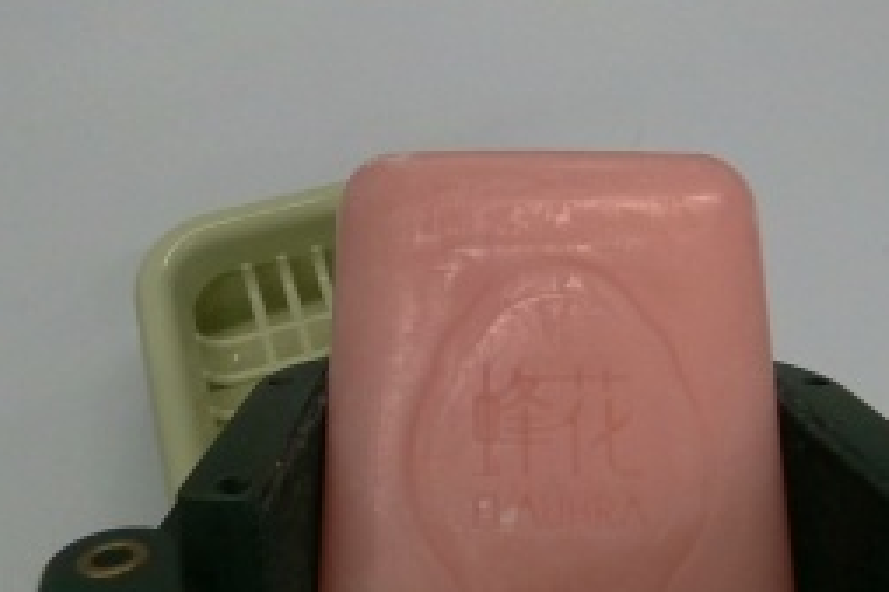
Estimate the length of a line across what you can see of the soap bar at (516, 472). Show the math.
Real size ≈ 4.9 cm
Edges: (327, 472), (778, 472)
Apparent size = 778 - 327 = 451 px
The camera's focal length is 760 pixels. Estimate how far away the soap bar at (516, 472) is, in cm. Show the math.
Distance from the camera = focal length * real size / apparent size = 760 * 4.9 / 451 = 8.3 cm
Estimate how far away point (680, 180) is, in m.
0.086
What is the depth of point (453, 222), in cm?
8.4
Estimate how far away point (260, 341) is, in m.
0.182
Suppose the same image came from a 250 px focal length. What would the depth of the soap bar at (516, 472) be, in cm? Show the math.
Distance from the camera = focal length * real size / apparent size = 250 * 4.9 / 451 = 2.7 cm
